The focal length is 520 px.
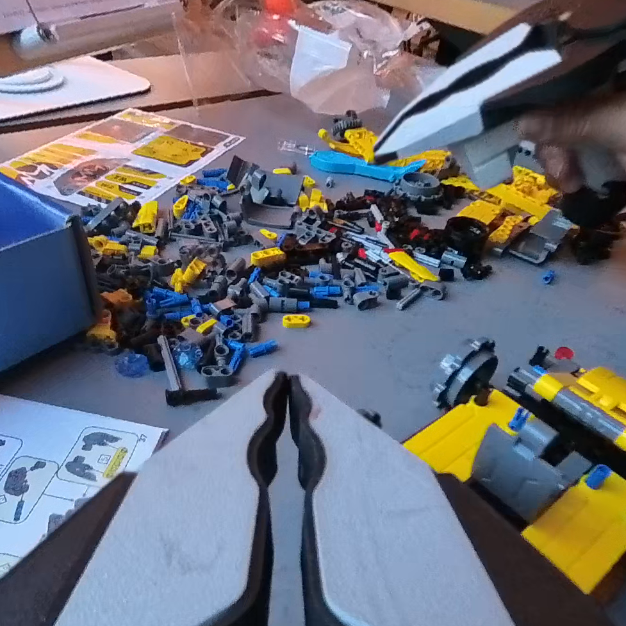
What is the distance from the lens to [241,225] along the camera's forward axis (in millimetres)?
374

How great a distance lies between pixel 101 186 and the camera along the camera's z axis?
414 millimetres

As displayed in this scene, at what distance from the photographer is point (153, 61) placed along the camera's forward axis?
0.70 metres

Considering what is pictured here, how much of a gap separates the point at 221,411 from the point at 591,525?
131 mm

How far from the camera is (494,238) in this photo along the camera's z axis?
1.302 feet

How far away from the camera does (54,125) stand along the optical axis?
50.6 centimetres

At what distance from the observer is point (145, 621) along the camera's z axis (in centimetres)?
6.1

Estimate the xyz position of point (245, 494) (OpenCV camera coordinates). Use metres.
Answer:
(-0.012, 0.033, 0.086)

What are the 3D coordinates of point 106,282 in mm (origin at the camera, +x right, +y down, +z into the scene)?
(-120, -14, 302)

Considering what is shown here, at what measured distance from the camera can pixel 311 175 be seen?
1.558 feet

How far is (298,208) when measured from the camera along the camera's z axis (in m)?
0.40

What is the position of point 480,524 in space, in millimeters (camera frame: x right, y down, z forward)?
(27, 35, 80)

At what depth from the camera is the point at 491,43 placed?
0.34 metres
